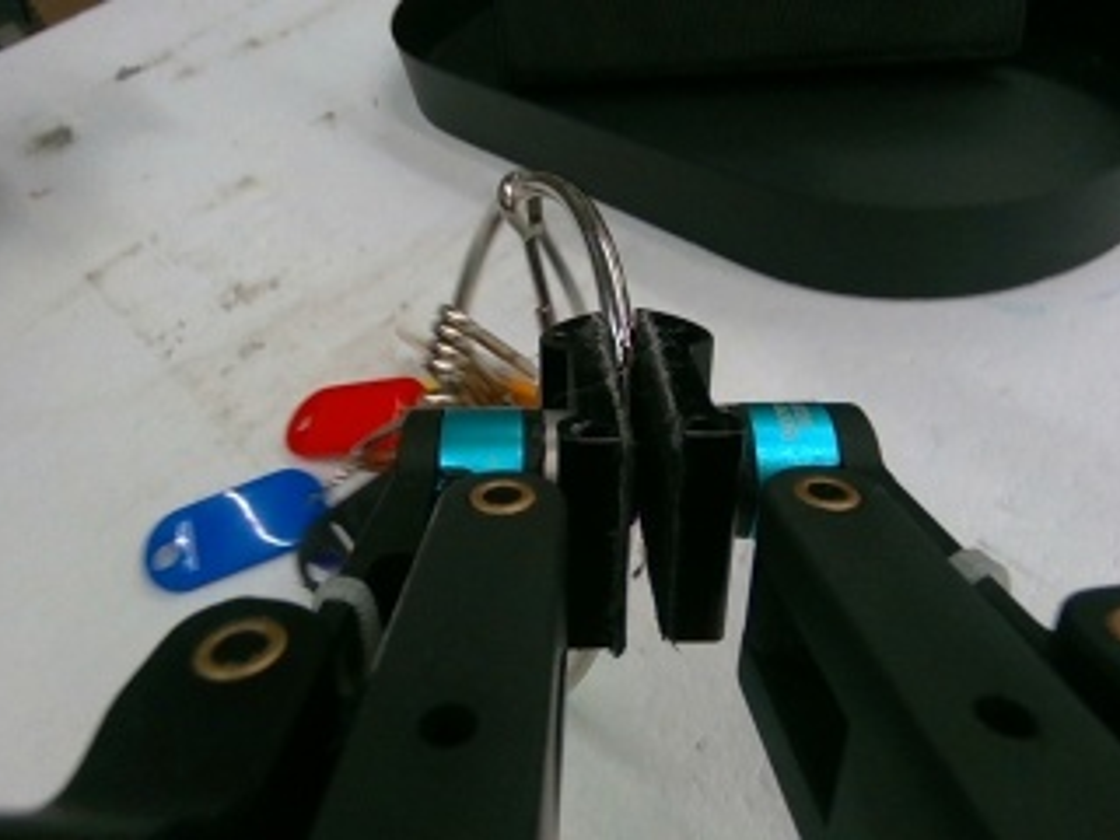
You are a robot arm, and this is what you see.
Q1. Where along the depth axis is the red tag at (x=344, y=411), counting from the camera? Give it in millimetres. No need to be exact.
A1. 205 mm.

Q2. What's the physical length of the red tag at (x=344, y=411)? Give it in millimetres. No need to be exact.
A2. 33 mm.

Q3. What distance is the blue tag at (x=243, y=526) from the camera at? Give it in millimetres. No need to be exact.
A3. 190 mm.

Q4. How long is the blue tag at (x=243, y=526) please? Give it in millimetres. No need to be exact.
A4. 48 mm.

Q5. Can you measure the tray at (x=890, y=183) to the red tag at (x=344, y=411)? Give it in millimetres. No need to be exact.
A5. 176 mm.

